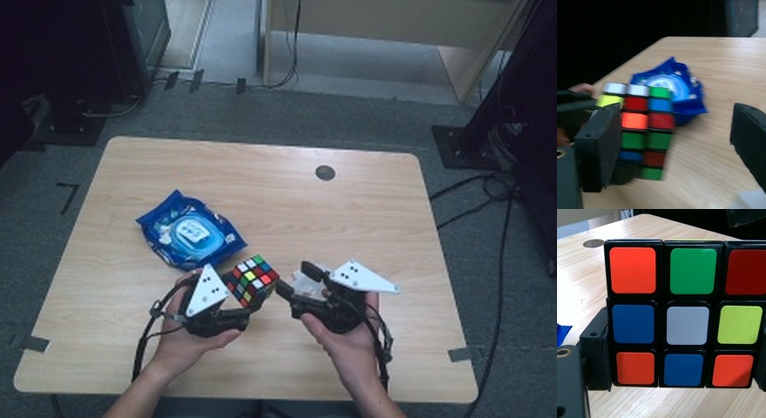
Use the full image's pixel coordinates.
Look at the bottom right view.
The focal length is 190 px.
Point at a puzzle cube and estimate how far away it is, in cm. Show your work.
Location: (689, 314)
Edge pixels: (608, 313), (765, 313)
Apparent size = 765 - 608 = 157 px
Physical size: about 6.1 cm
Depth = focal length * physical size / apparent size = 190 * 6.1 / 157 = 7.4 cm
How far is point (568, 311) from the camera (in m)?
0.259
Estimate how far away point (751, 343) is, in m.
0.076
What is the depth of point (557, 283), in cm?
31.2
